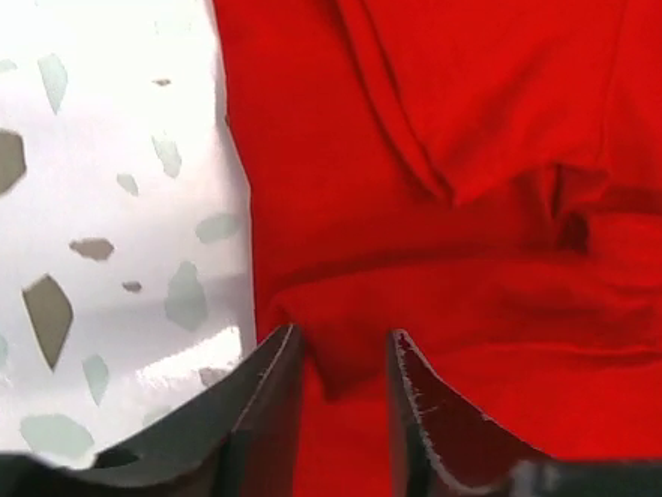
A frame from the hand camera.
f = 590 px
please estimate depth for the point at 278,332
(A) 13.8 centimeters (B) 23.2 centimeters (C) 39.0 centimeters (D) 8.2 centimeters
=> (A)
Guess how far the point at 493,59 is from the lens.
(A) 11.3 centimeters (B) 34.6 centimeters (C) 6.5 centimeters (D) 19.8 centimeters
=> (D)
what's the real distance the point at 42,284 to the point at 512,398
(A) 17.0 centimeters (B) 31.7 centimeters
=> (A)
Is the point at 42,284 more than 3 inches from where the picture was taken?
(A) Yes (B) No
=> (A)
